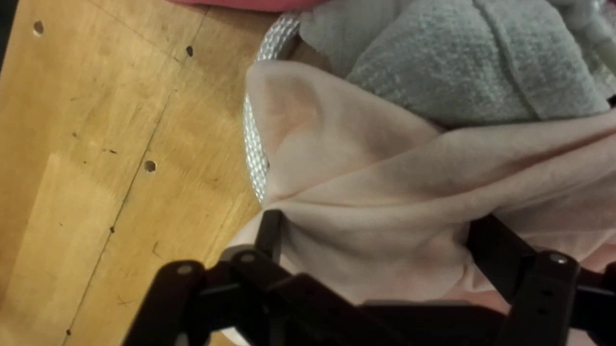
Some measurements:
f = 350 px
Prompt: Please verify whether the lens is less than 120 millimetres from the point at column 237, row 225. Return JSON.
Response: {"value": false}

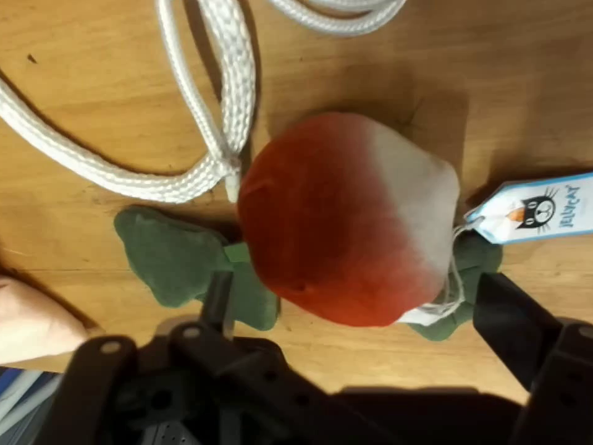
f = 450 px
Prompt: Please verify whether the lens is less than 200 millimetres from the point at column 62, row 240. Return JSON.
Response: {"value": false}

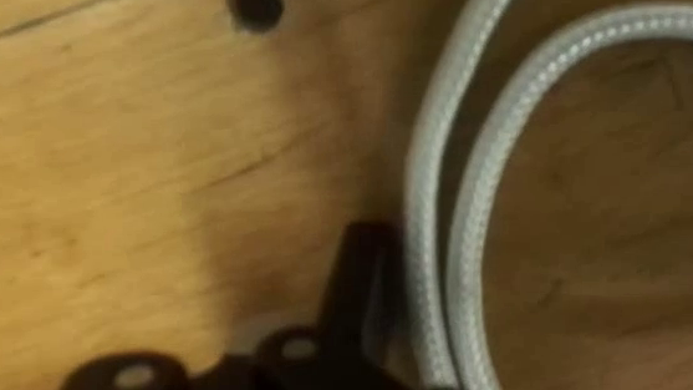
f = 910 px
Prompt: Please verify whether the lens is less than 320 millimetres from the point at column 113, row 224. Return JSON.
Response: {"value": true}

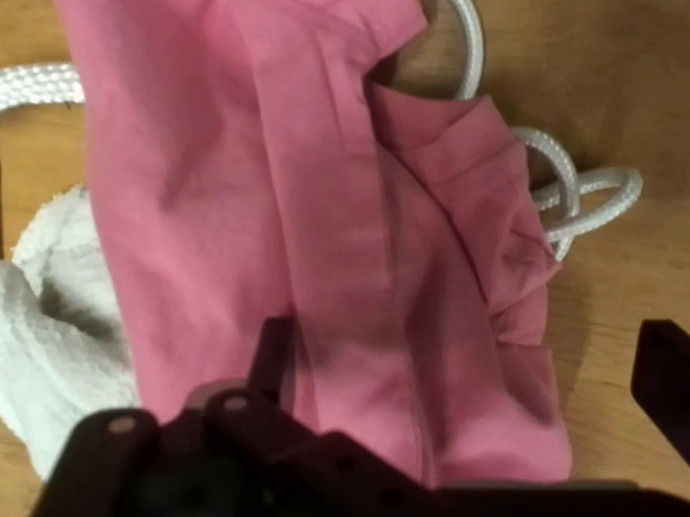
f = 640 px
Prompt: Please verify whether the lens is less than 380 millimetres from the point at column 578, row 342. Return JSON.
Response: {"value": true}

